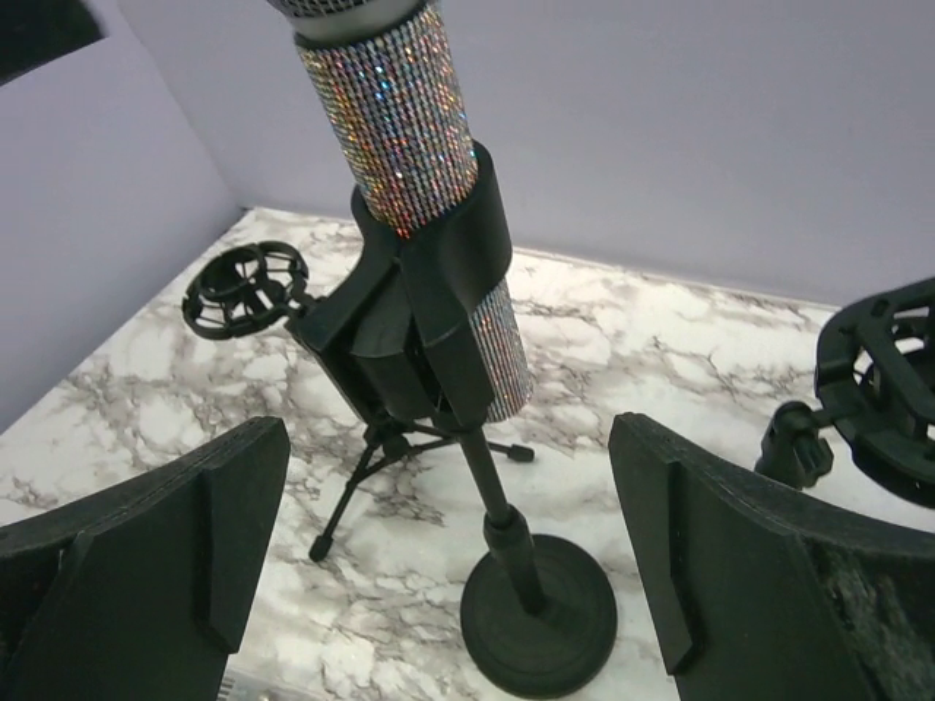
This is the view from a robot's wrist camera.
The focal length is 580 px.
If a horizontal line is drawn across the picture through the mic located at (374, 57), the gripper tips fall below it.
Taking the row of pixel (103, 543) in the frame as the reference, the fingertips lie above it.
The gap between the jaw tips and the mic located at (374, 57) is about 9.5 centimetres.
